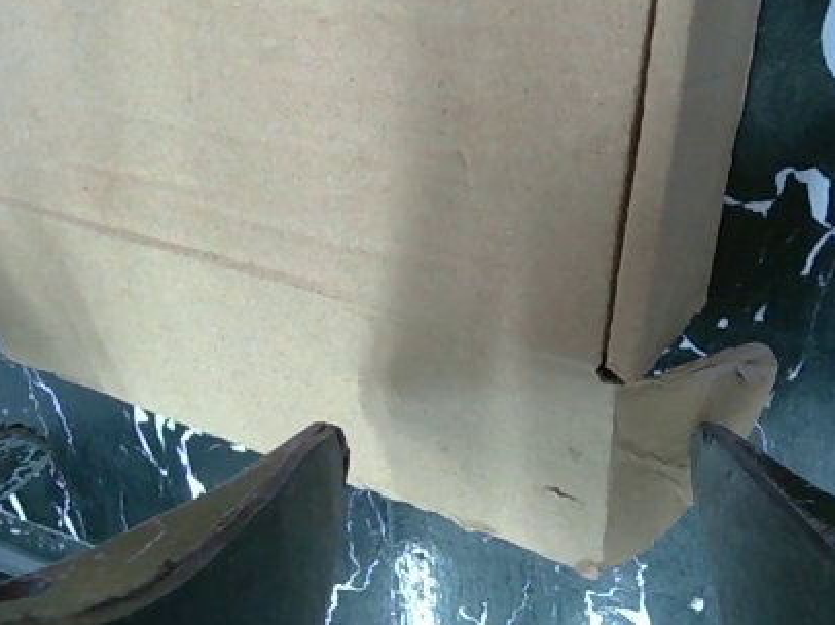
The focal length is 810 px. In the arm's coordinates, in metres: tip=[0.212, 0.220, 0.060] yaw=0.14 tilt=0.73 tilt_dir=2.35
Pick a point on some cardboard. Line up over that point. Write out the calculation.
Cardboard: pixel (346, 134)
Spot straight below the gripper: (521, 448)
Error right in the picture ≈ -0.029 m
Error up in the picture ≈ 0.057 m
Picture right, in the arm's axes = (cos(yaw), sin(yaw)) = (cos(0.14), sin(0.14)) = (0.990, 0.140)
Picture up, in the arm's axes = (-sin(yaw), cos(yaw)) = (-0.140, 0.990)
Move = error right · picture right + error up · picture up = -0.029 · (0.990, 0.140) + 0.057 · (-0.140, 0.990) = (-0.037, 0.052) m
New position = tip + move = (0.212, 0.220) + (-0.037, 0.052) = (0.175, 0.272) m
Length of the move = √((-0.037)² + 0.052²) = 0.064 m
Lined up before moving (within 0.02 m)? 0.064 ≥ 0.02, so no
